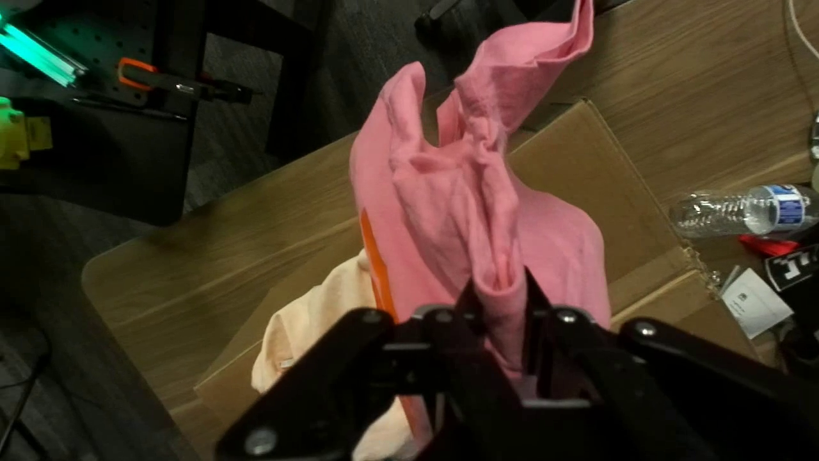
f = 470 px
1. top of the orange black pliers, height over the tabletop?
12.8 cm.
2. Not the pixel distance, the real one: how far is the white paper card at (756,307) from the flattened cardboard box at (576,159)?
49.8 cm.
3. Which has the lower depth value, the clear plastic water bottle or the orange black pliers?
The orange black pliers.
